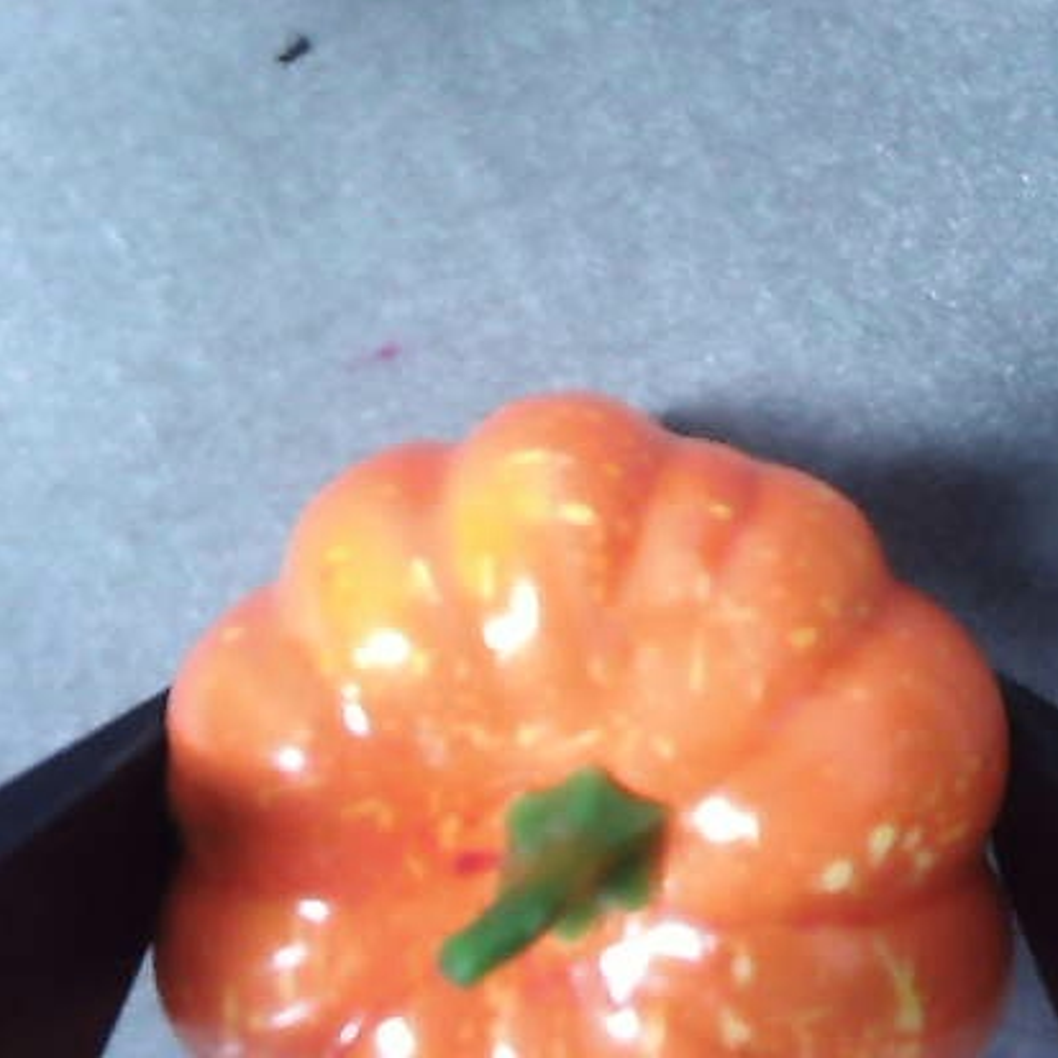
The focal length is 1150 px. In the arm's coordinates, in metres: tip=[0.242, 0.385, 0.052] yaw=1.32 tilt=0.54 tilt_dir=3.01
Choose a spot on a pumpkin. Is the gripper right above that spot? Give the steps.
Pumpkin: at (593, 572)
Where the gripper would land: (596, 717)
Error right in the picture ≈ 0.000 m
Error up in the picture ≈ 0.015 m
Picture right, in the arm's axes = (cos(yaw), sin(yaw)) = (cos(1.32), sin(1.32)) = (0.248, 0.969)
Picture up, in the arm's axes = (-sin(yaw), cos(yaw)) = (-0.969, 0.248)
Move = error right × picture right + error up × picture up = 0.000 × (0.248, 0.969) + 0.015 × (-0.969, 0.248) = (-0.015, 0.004) m
Target = tip + move = (0.242, 0.385) + (-0.015, 0.004) = (0.227, 0.389) m
Distance to move = √((-0.015)² + 0.004²) = 0.016 m
Lined up (within 0.02 m)? 0.016 < 0.02, so yes
